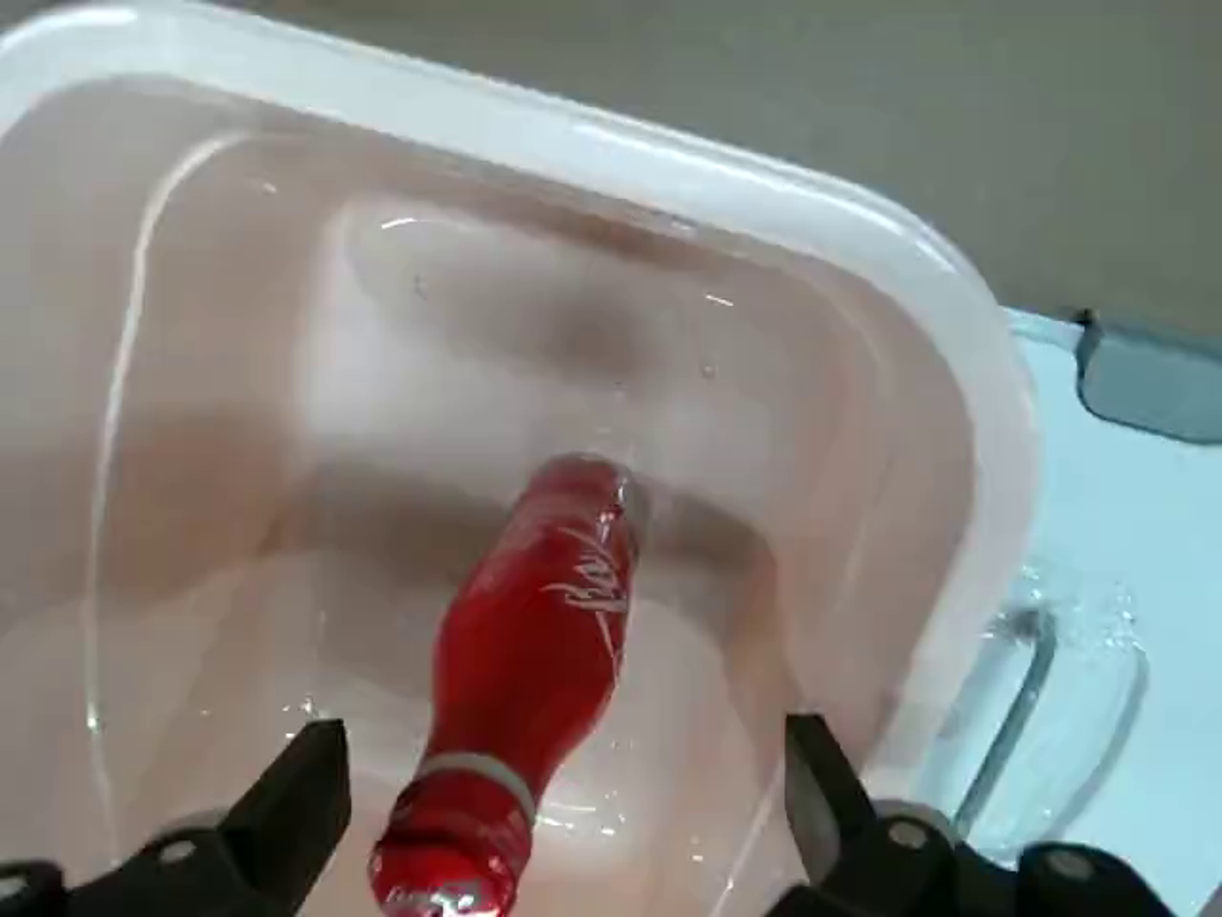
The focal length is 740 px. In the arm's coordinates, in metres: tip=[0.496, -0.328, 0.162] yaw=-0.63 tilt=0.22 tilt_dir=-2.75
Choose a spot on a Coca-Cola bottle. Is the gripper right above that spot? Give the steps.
Coca-Cola bottle: at (529, 631)
Where the gripper would land: (606, 595)
Offset right in the picture ≈ -0.017 m
Offset up in the picture ≈ 0.001 m
Picture right, in the arm's axes = (cos(yaw), sin(yaw)) = (cos(-0.63), sin(-0.63)) = (0.808, -0.589)
Picture up, in the arm's axes = (-sin(yaw), cos(yaw)) = (0.589, 0.808)
Move = offset right × picture right + offset up × picture up = -0.017 × (0.808, -0.589) + 0.001 × (0.589, 0.808) = (-0.013, 0.011) m
Target = tip + move = (0.496, -0.328) + (-0.013, 0.011) = (0.483, -0.317) m
Length of the move = √((-0.013)² + 0.011²) = 0.017 m
Lined up (within 0.02 m)? 0.017 < 0.02, so yes
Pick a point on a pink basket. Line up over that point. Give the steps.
Pink basket: at (573, 127)
Where the gripper would land: (606, 595)
Offset right in the picture ≈ 0.002 m
Offset up in the picture ≈ 0.116 m
Picture right, in the arm's axes = (cos(yaw), sin(yaw)) = (cos(-0.63), sin(-0.63)) = (0.808, -0.589)
Picture up, in the arm's axes = (-sin(yaw), cos(yaw)) = (0.589, 0.808)
Move = offset right × picture right + offset up × picture up = 0.002 × (0.808, -0.589) + 0.116 × (0.589, 0.808) = (0.070, 0.093) m
Target = tip + move = (0.496, -0.328) + (0.070, 0.093) = (0.566, -0.235) m
Length of the move = √(0.070² + 0.093²) = 0.116 m
Already lined up (within 0.02 m)? 0.116 ≥ 0.02, so no
